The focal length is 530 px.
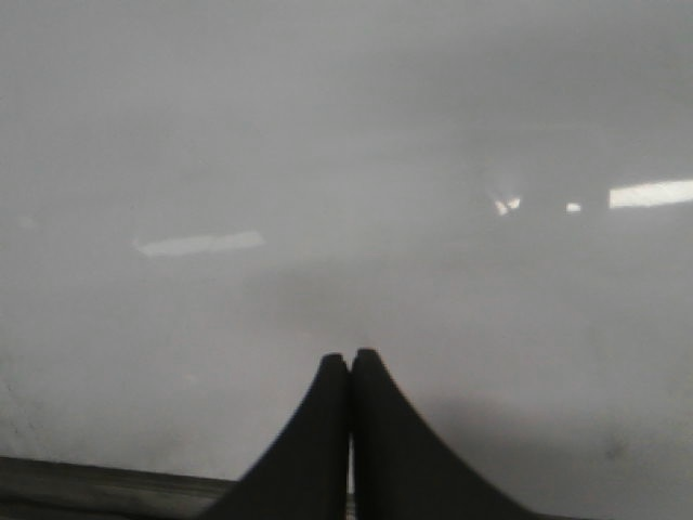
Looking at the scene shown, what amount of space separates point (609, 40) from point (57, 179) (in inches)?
8.85

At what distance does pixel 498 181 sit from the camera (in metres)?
0.169

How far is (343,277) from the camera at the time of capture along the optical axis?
19.5 cm

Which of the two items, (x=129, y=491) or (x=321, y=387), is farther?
(x=129, y=491)

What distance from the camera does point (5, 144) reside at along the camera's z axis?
24.9cm

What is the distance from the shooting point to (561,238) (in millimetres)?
165

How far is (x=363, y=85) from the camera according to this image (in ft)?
0.592

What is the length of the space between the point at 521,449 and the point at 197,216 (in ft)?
0.487

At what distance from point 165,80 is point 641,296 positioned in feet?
0.609

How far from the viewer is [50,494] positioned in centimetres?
26.9

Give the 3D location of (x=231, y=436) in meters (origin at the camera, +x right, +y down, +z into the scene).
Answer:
(-0.051, 0.081, 0.229)

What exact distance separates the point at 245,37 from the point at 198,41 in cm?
2.0

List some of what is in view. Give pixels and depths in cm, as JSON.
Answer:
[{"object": "dark ledge", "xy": [88, 482], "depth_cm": 25.8}]

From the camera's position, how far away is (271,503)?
0.064m

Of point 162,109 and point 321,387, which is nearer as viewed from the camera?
point 321,387

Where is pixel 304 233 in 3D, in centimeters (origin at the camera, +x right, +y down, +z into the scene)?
(-1.7, -0.6, 19.8)

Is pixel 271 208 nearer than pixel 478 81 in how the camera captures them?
No

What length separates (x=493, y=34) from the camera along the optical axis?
6.41 inches
